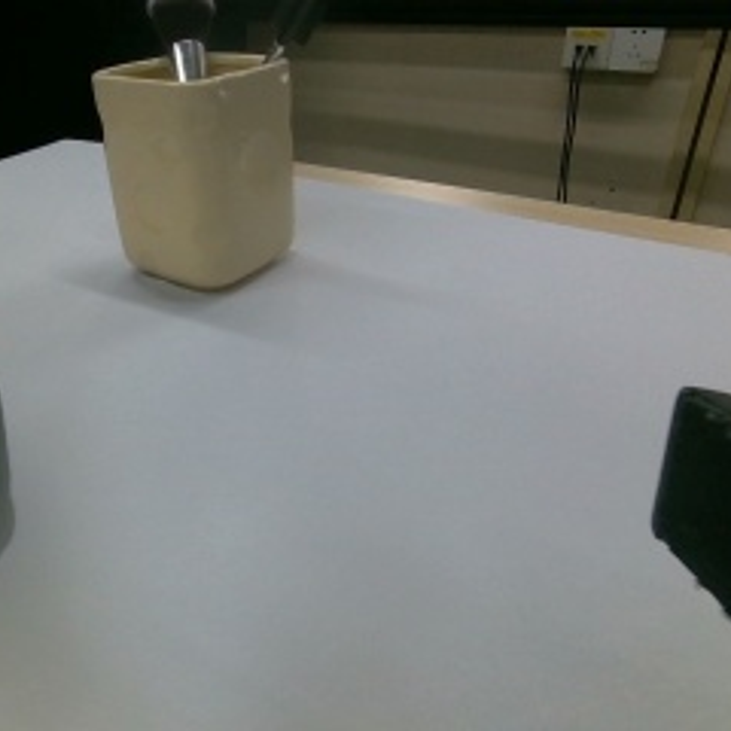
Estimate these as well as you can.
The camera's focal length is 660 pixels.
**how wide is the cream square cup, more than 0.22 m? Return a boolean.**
False

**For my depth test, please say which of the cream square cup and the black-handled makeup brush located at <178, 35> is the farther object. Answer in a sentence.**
That would be the black-handled makeup brush.

